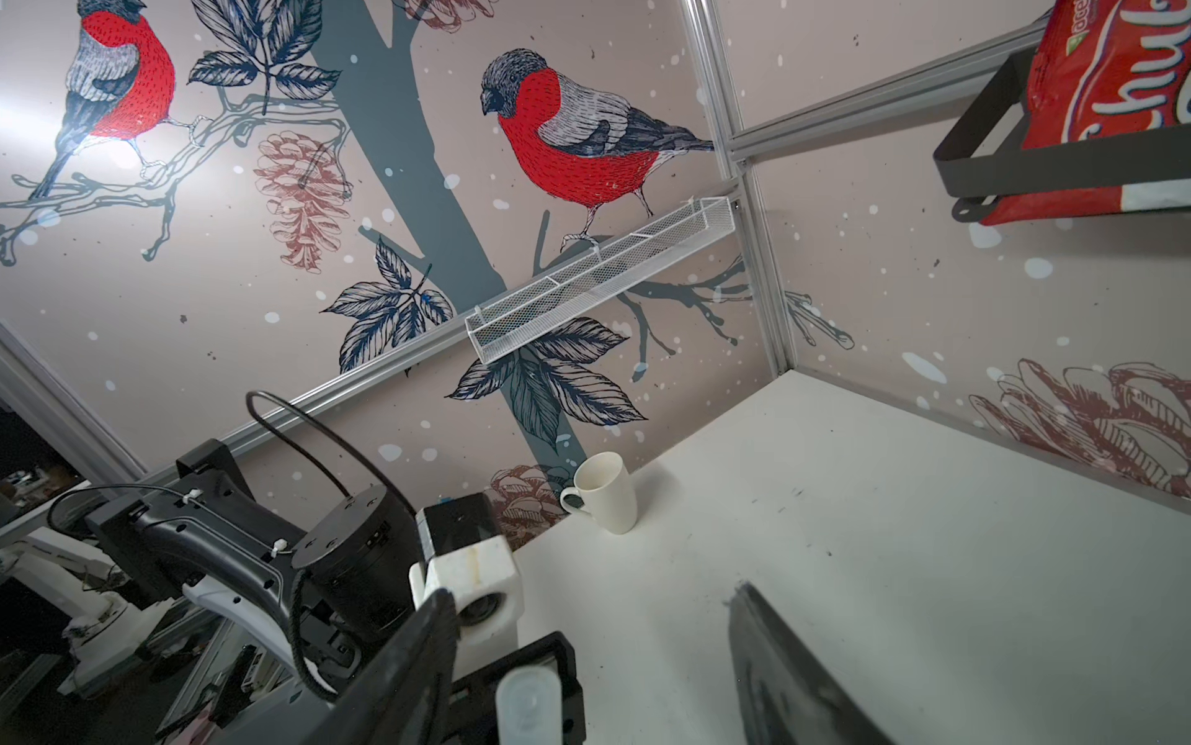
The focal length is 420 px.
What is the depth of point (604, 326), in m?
0.762
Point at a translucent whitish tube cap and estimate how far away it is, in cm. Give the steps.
Position in the image: (531, 689)
Edge pixels: (496, 705), (561, 705)
Span in the image = 561 - 496 = 65 px
Real span: about 1.6 cm
Depth = focal length * real span / span in the image = 420 * 1.6 / 65 = 10.3 cm
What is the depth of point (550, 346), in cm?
73.7
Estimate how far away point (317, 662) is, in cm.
27.2
